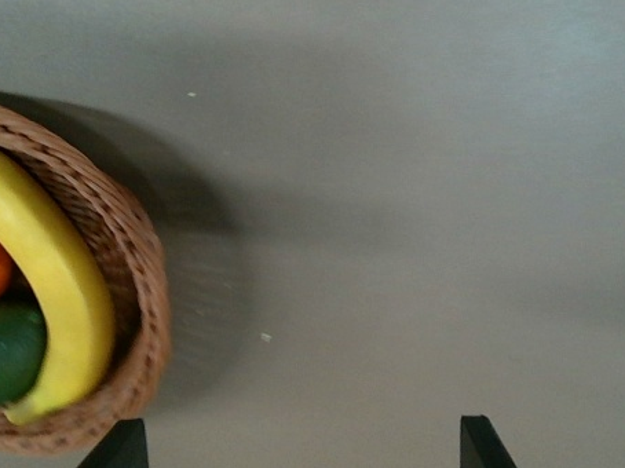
If the end effector travels 7 cm straight along where it's pointed, does it stop short of the banana?
A. Yes B. No
-> A. Yes
Looking at the image, how far left or right of the fingertips is the banana?
A. right by 16.1 cm B. left by 16.1 cm
-> B. left by 16.1 cm
